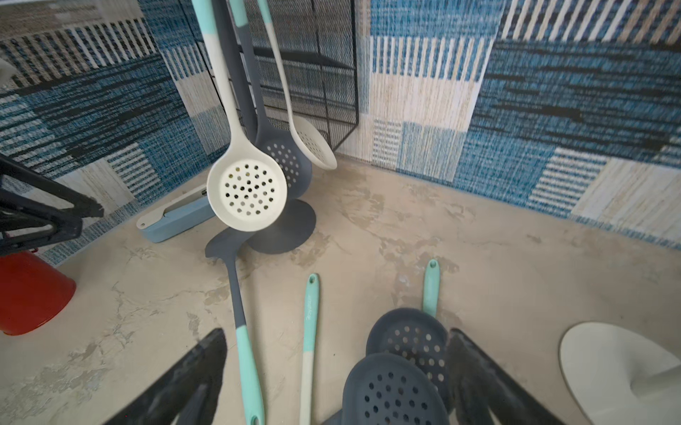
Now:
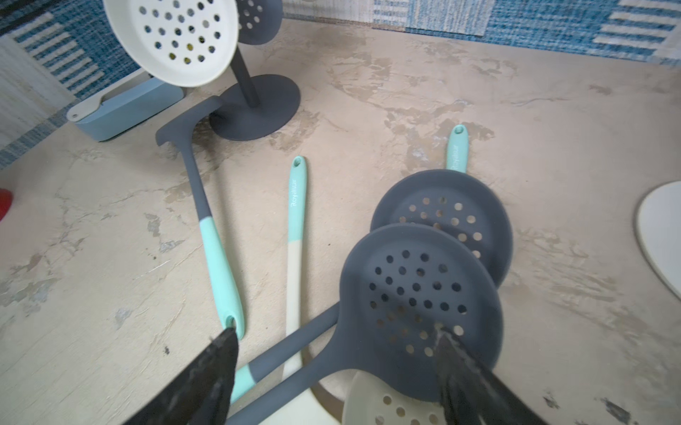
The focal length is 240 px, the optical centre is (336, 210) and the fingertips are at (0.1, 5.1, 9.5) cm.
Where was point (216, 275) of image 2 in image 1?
[246, 378]
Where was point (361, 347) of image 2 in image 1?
out of view
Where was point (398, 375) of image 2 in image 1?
out of view
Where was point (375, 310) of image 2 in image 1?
[368, 419]
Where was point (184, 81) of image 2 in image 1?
[244, 227]
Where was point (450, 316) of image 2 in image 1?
out of view
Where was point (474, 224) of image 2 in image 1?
[439, 352]
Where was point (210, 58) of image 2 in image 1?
[264, 213]
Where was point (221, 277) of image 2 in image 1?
[250, 380]
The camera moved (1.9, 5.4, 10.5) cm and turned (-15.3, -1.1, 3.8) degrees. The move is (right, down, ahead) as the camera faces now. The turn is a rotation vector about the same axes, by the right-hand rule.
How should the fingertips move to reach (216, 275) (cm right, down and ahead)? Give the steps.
In image 1: (246, 378)
Lens distortion: small
Corrected for the turn = (246, 378) rotated by (15.3, 1.1, -3.8) degrees = (270, 300)
Disparity in x = 270 - 216 = 54 px
Pixels from centre = 270 - 336 = -66 px
Depth = (focal length · move right - pixels from centre · move ahead) / disparity = (240 · 1.9 - (-66) · 10.5) / 54 = (456 - (-693)) / 54 = 1149 / 54 = 21.3 cm
Right of the camera ≈ -10.7 cm
Down from the camera ≈ 5.4 cm
Offset = (right, down, depth) - fingertips = (-10.7, 5.4, 21.3) - (0.1, 5.1, 9.5) = (-10.8, 0.3, 11.8) cm
Between the fingers? no
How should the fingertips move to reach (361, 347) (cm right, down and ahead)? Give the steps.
In image 1: out of view, so can't triangulate
Depth ≈ 17.6 cm
Right of the camera ≈ 1.9 cm
Down from the camera ≈ 9.4 cm
Offset = (right, down, depth) - fingertips = (1.9, 9.4, 17.6) - (0.1, 5.1, 9.5) = (1.8, 4.3, 8.1) cm
Between the fingers? no
